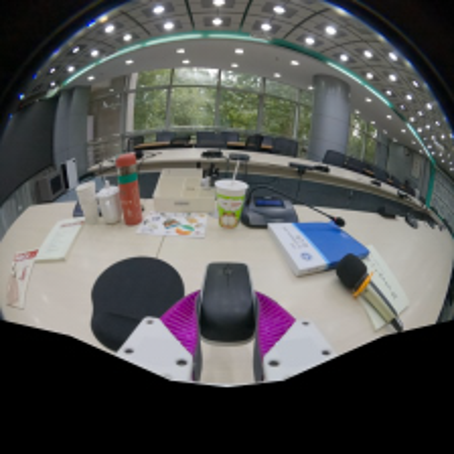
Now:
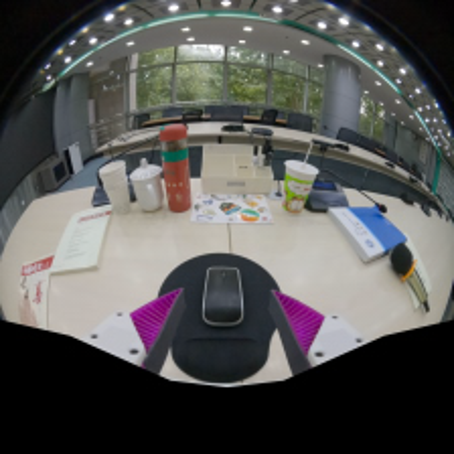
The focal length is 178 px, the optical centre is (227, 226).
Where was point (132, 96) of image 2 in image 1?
[129, 117]
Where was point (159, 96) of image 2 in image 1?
[157, 118]
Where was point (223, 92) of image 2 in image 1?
[216, 117]
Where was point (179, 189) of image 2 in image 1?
[129, 206]
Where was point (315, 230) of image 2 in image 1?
[245, 243]
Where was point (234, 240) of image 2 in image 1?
[163, 248]
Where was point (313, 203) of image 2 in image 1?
[251, 220]
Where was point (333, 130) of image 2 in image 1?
[320, 154]
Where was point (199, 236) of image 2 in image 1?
[138, 244]
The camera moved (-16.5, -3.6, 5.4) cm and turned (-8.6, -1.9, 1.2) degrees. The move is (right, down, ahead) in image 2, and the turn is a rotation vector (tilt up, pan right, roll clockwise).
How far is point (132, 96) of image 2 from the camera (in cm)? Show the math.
Match in image 1: (129, 117)
Lens distortion: too large to triangulate
Depth by eye ≈ 334.5 cm
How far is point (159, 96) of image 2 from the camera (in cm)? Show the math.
Match in image 1: (157, 118)
Lens distortion: too large to triangulate
Depth by eye ≈ 356.0 cm
